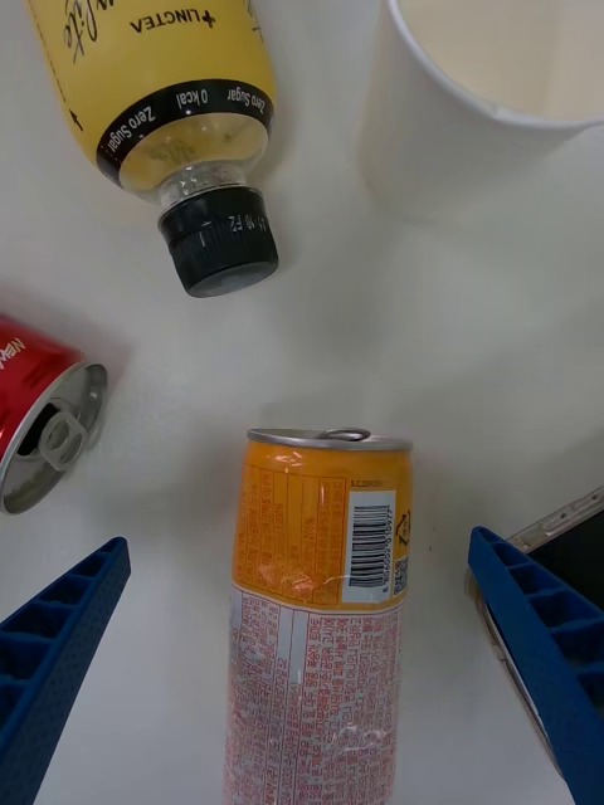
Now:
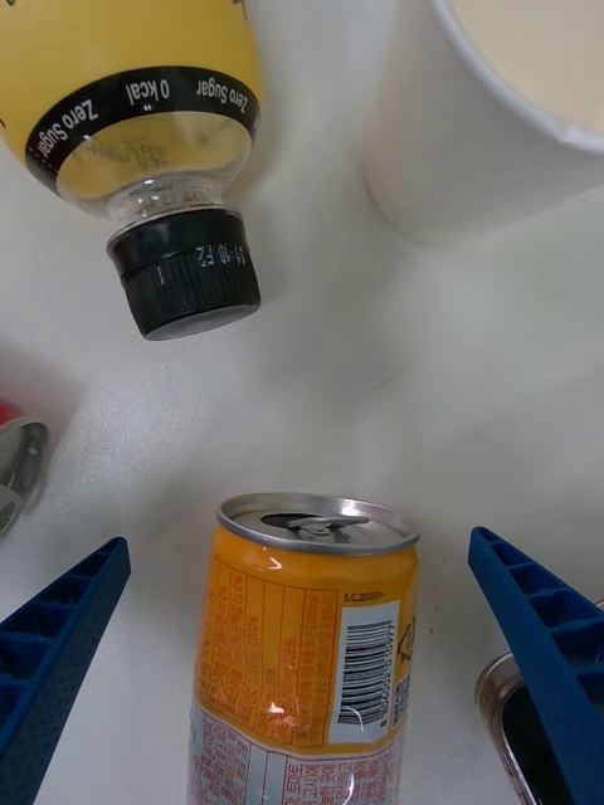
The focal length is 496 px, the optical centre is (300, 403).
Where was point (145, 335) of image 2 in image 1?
[188, 290]
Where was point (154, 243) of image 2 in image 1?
[195, 214]
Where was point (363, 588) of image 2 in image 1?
[365, 476]
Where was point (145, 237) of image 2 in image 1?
[188, 210]
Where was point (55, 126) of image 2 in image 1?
[123, 127]
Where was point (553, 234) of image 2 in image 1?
[524, 207]
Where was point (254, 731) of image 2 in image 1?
[282, 595]
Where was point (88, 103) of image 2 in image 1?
[148, 109]
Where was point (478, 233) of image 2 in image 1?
[459, 207]
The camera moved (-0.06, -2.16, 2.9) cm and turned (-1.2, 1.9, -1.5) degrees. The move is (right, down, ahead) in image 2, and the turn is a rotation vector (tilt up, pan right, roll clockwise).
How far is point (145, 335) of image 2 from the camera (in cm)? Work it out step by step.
Same point in image 1: (188, 290)
Lens distortion: small
With the camera's turn undone = (188, 290) rotated by (1.2, -1.9, 1.5) degrees = (173, 275)
Disparity in y = 275 - 335 = -60 px
Pixels from centre = 275 - 403 = -128 px
Depth = (focal length * move down - pixels from centre * move ahead) / disparity = (496 * (-2.16) - (-128) * 2.9) / (-60) = (-1071.36 - (-371.2)) / (-60) = -700.16 / (-60) = 11.7 cm
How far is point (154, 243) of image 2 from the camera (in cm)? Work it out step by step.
Same point in image 1: (195, 214)
Lens distortion: small
With the camera's turn undone = (195, 214) rotated by (1.2, -1.9, 1.5) degrees = (182, 198)
Disparity in y = 198 - 243 = -45 px
Pixels from centre = 198 - 403 = -205 px
Depth = (focal length * move down - pixels from centre * move ahead) / disparity = (496 * (-2.16) - (-205) * 2.9) / (-45) = (-1071.36 - (-594.5)) / (-45) = -476.86 / (-45) = 10.6 cm
